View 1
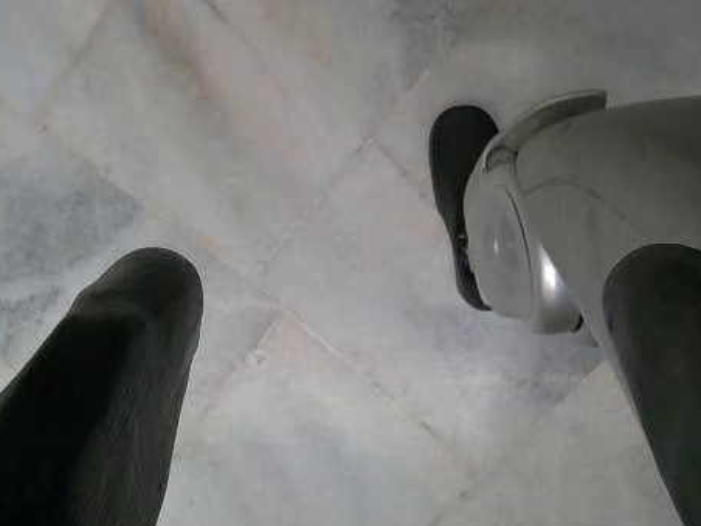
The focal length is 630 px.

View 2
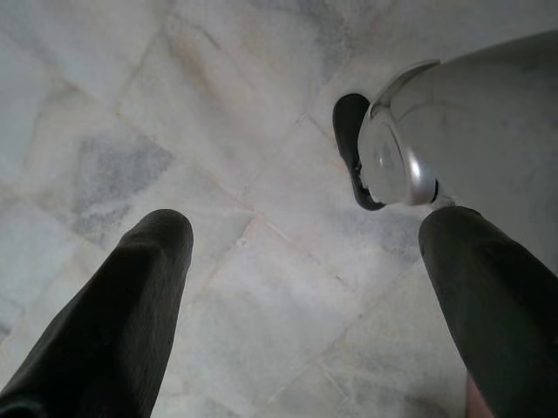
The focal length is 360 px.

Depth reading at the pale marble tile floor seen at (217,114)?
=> Roughly 578 millimeters from the viewpoint.
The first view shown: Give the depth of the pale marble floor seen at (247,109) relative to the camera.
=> I'd say 580 millimeters.
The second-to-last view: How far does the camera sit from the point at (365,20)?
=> 552 millimeters, roughly.
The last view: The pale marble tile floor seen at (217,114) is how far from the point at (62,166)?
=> 303 millimeters or so.
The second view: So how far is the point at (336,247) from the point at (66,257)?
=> Approximately 512 millimeters.
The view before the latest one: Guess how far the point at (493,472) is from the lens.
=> Around 635 millimeters.
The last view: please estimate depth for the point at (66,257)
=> The depth is 678 millimeters.
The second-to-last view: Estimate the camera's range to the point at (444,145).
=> Approximately 551 millimeters.
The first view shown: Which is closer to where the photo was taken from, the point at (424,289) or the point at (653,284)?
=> Pretty sure it's the point at (653,284).
